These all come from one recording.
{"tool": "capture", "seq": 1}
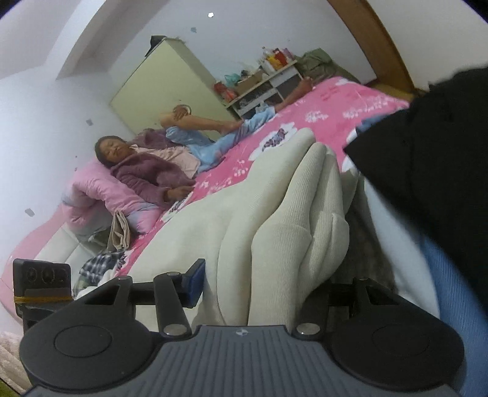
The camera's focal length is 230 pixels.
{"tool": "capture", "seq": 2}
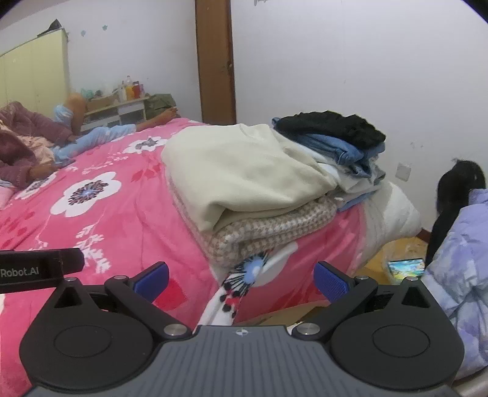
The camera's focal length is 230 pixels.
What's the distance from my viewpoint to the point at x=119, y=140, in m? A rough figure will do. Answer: 1.0m
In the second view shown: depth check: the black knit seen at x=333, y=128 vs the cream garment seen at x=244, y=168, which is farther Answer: The black knit
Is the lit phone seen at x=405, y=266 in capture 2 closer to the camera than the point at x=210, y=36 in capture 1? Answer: Yes
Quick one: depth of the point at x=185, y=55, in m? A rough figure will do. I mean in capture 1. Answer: 1.8m
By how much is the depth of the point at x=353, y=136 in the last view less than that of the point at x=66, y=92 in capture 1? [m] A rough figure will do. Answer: 1.3m
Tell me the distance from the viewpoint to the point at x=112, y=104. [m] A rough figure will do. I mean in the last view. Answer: 1.8m
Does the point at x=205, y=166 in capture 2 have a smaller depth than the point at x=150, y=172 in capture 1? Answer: Yes
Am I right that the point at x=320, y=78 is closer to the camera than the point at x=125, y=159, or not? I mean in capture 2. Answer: No
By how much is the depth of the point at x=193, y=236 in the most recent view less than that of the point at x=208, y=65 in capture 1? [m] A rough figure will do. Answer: 1.7m
